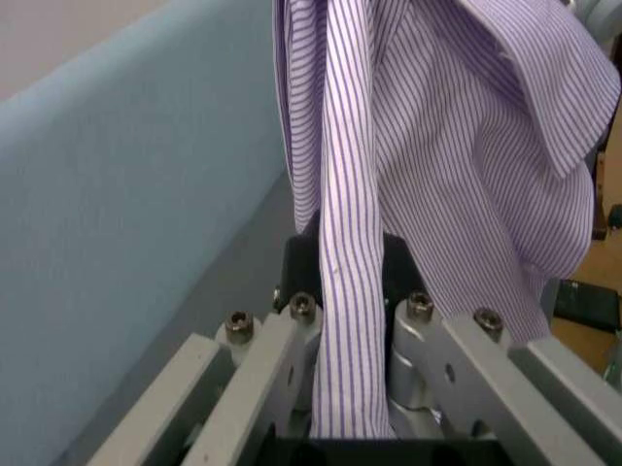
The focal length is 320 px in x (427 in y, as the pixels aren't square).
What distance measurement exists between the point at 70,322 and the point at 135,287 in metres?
0.112

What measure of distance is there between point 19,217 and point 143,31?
32.1cm

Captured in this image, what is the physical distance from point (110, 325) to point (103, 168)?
22.5cm

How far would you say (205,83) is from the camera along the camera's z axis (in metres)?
0.690

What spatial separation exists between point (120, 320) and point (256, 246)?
29.2 centimetres

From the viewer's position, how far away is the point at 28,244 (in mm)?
503

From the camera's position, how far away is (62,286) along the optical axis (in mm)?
544

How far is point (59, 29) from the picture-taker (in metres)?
0.515

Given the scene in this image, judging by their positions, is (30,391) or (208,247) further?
(208,247)

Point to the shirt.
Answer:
(360, 195)

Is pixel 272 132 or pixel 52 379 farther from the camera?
pixel 272 132

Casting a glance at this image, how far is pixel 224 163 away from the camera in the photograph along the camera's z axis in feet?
2.442

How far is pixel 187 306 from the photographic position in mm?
696

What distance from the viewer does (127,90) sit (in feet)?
1.909

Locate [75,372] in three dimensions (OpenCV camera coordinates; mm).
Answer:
(-425, 188, 569)

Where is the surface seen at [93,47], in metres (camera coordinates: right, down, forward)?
(-0.376, -0.246, 0.547)

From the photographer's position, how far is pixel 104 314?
593 millimetres
